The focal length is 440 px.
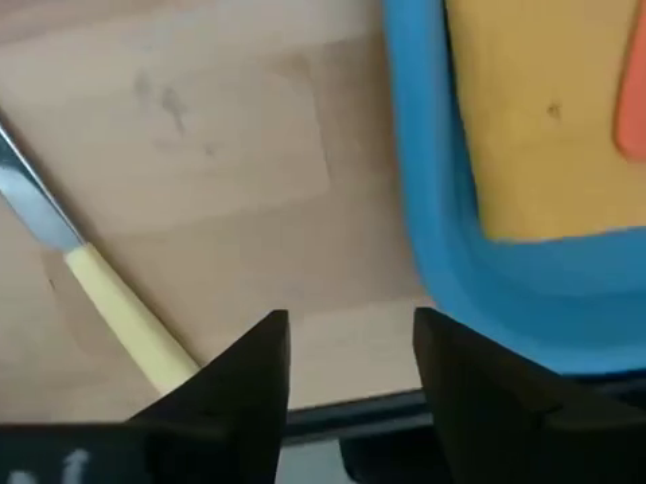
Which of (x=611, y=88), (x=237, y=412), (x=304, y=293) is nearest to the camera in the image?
(x=237, y=412)

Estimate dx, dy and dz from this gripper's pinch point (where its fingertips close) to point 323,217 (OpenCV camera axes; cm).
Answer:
(-0.6, -3.0, 6.2)

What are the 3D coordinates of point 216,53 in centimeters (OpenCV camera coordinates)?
(-3.7, -6.6, 15.0)

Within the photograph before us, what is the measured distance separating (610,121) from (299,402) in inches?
6.62

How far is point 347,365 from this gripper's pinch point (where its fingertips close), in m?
0.092

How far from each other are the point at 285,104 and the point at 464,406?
0.117m

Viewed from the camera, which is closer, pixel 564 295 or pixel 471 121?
pixel 471 121

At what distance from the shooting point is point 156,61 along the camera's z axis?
0.494 feet

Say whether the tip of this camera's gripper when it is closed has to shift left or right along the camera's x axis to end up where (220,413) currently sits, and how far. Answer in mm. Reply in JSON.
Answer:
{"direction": "left", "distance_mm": 20}

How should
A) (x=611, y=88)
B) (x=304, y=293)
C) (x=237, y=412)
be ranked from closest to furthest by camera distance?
(x=237, y=412)
(x=611, y=88)
(x=304, y=293)

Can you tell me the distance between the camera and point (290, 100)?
6.13 inches

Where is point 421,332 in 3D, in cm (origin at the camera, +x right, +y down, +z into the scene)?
(2.2, 2.0, 9.8)

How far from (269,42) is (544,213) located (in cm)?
11.5

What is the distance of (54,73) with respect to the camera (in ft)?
0.501

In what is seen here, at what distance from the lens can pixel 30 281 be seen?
0.592 feet

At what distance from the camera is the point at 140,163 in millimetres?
164

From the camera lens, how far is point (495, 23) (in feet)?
0.450

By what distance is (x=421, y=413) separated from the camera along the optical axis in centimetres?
21.0

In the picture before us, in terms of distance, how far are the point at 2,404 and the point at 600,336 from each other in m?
0.274

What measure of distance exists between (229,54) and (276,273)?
0.278 ft

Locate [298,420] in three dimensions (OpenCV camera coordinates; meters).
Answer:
(-0.012, 0.086, 0.208)

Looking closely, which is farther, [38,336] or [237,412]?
[38,336]

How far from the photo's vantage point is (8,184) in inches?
6.50

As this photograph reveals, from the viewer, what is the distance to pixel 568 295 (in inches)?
7.28

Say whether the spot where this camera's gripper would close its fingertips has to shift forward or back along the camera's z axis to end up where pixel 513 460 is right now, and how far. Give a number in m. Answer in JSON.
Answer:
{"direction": "back", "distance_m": 0.045}

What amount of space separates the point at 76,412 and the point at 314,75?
189mm
